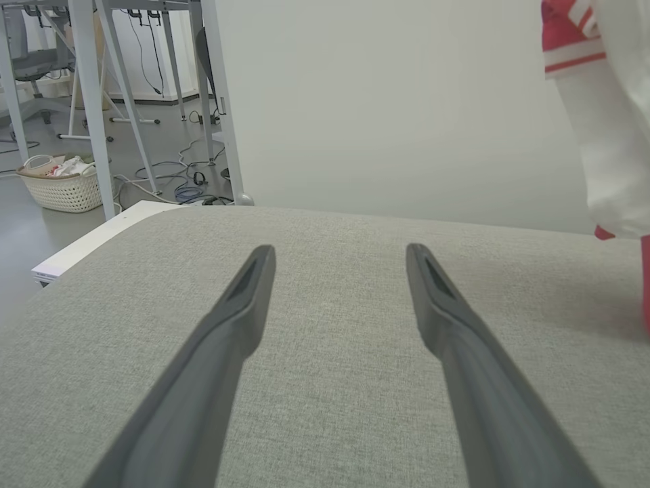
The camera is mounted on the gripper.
shallower of the spot at 571,336 and the pale wall located at 382,102: the spot at 571,336
measured depth of the spot at 479,81: 49.5 cm
the spot at 147,47 observed depth: 211.3 cm
3D distance between the laundry basket located at 62,190 and the spot at 30,97: 164.2 cm
the laundry basket located at 62,190 depth: 111.6 cm
which nearer the spot at 575,310 vs the spot at 82,127: the spot at 575,310
